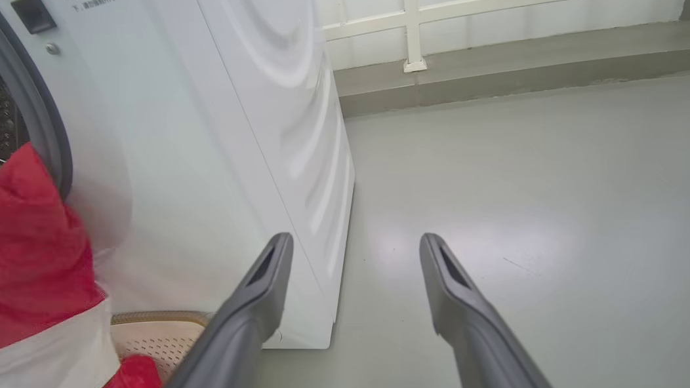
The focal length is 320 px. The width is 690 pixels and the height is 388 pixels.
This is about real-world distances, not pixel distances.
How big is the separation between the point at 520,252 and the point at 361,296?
0.271 meters

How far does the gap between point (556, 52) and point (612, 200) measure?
590mm

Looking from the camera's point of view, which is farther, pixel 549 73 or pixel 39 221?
pixel 549 73

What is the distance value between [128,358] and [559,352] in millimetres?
541

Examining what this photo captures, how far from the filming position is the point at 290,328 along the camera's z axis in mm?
404

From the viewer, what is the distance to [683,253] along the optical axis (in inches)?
18.30

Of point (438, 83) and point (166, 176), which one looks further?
point (438, 83)

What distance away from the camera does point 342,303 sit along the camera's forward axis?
527 millimetres

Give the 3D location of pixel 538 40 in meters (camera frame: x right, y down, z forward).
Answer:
(0.629, -0.501, 1.031)

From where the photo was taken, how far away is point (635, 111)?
0.750 meters

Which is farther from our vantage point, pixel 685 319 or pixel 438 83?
pixel 438 83

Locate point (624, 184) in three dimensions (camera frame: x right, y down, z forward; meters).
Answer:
(0.520, -0.017, 0.591)

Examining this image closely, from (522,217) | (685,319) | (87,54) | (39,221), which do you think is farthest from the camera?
(522,217)

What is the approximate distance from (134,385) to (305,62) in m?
0.456

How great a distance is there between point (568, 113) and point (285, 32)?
2.498ft

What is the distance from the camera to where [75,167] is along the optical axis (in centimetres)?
29.0

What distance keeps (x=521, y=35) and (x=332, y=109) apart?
848 millimetres

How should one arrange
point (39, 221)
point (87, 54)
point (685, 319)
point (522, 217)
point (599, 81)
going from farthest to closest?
point (599, 81), point (522, 217), point (685, 319), point (39, 221), point (87, 54)

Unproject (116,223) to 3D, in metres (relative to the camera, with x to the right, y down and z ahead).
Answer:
(-0.230, 0.029, 0.321)

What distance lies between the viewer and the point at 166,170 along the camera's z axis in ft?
0.831

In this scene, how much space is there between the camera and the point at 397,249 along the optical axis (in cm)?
58.9

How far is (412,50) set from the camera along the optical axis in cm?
96.5

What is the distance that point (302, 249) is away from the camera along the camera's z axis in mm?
375
